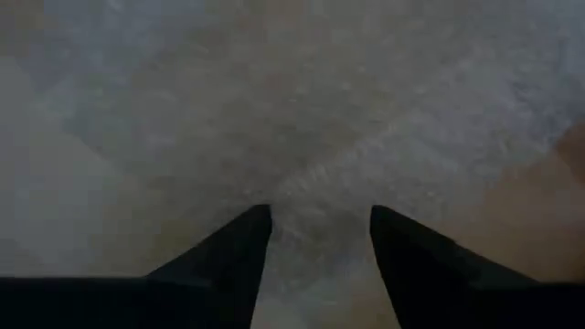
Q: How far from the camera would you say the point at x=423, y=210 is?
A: 12.2 cm.
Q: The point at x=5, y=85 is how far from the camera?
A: 9.4 cm.
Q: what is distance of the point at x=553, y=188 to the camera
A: 12.9 cm.
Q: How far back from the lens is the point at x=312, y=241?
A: 11.6 cm.
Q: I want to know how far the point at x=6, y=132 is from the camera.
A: 9.6 cm.
